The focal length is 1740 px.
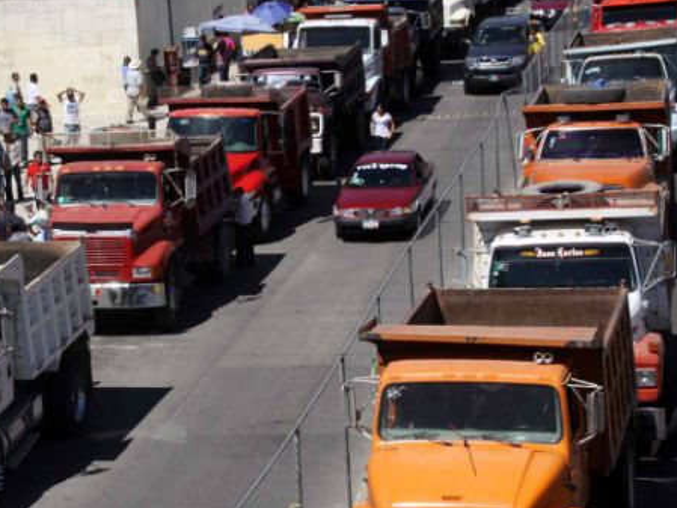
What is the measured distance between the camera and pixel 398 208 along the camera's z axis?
31090 mm

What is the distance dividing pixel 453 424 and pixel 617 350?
2598 mm

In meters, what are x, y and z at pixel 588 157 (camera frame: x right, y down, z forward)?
(3.84, -1.48, 26.84)

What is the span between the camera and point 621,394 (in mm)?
16536

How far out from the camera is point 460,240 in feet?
92.7

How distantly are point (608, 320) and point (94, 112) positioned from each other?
96.7 feet

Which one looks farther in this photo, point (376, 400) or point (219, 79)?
point (219, 79)

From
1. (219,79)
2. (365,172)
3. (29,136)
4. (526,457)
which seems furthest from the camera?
(219,79)

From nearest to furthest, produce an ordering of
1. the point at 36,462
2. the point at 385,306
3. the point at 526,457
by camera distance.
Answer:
the point at 526,457
the point at 36,462
the point at 385,306

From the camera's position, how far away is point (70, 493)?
19.4 meters

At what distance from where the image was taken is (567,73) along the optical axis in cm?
3427

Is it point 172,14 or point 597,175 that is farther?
point 172,14

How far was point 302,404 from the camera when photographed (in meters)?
22.2

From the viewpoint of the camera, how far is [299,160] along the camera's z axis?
34.2 m

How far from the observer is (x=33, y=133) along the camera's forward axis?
3899cm

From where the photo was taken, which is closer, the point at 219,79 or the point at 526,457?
the point at 526,457

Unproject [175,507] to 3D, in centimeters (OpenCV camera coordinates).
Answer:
(-176, 274, 1871)

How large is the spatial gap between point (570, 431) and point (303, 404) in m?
8.27

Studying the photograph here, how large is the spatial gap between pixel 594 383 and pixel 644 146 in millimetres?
12248

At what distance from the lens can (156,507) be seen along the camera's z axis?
18.7 meters

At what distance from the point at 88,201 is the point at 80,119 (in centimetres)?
1649

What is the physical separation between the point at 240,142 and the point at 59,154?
5.66 meters

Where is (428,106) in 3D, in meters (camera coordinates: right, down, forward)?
(2.32, -3.79, 44.76)
